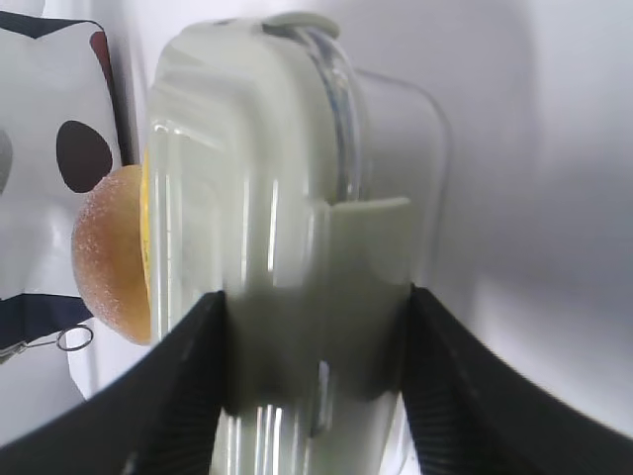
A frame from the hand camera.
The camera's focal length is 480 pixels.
Q1. Measure how far pixel (x=495, y=389) and pixel (x=522, y=201) are from each other.
[A] 11.8 cm
[B] 5.5 cm
A1. B

Q2. Tell me the distance from the viewpoint to pixel (x=252, y=93).
[A] 10.0 cm
[B] 6.3 cm
A2. A

Q3. 6 cm: is pixel (x=493, y=75) farther than that from the camera?
[A] Yes
[B] No
A3. A

Q4. what is distance of pixel (x=495, y=389) to the camera
[A] 4.0 cm
[B] 7.6 cm
A4. B

Q5. How far is pixel (x=543, y=237) from where the picture was taken?
[A] 5.8 cm
[B] 11.3 cm
[C] 2.9 cm
A5. B

Q6. Please tell me the depth of pixel (x=167, y=445) as seen from the camera.
[A] 16.2 cm
[B] 6.8 cm
[C] 4.4 cm
[D] 10.5 cm
A6. B

Q7. nearer the camera? pixel (x=31, y=436) or pixel (x=522, y=201)
[A] pixel (x=522, y=201)
[B] pixel (x=31, y=436)
A7. B

